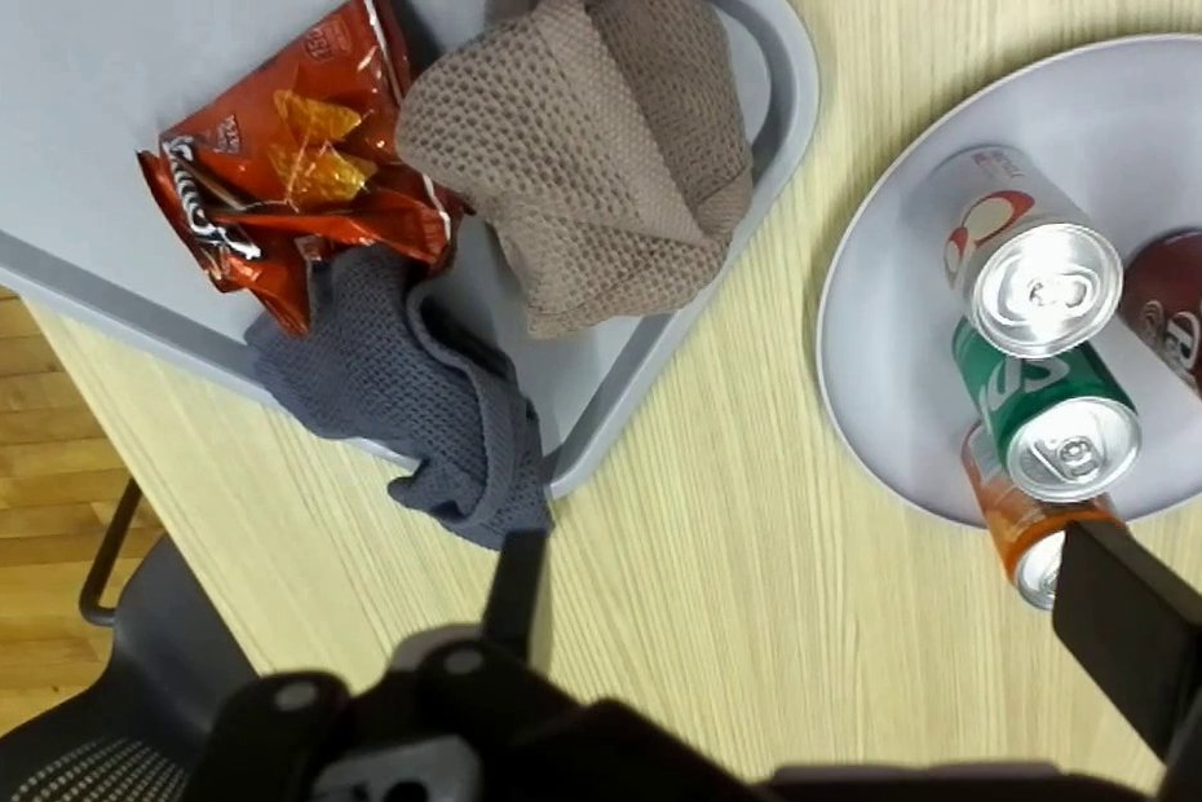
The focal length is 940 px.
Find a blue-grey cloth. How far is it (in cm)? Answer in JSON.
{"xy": [387, 379], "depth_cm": 42.0}
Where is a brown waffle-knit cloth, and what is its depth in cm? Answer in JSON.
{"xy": [570, 120], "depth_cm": 33.6}
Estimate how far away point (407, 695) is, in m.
0.113
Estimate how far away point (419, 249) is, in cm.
40.9
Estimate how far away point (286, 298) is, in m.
0.419
